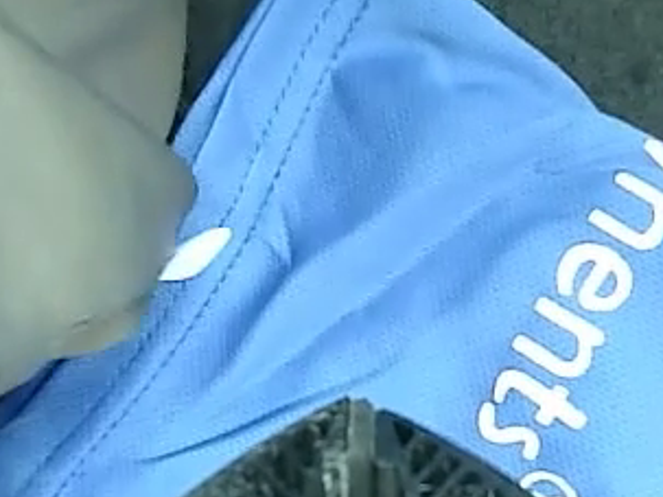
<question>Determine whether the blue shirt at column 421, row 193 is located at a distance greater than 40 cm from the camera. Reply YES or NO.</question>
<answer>NO.</answer>
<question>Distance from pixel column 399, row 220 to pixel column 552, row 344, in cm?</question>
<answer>4.1 cm.</answer>
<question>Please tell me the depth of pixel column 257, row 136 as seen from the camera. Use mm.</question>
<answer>218 mm.</answer>
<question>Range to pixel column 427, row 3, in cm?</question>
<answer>21.1 cm.</answer>
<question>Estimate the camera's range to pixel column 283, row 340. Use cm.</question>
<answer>21.4 cm.</answer>
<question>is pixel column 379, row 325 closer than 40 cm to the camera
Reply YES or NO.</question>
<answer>YES.</answer>
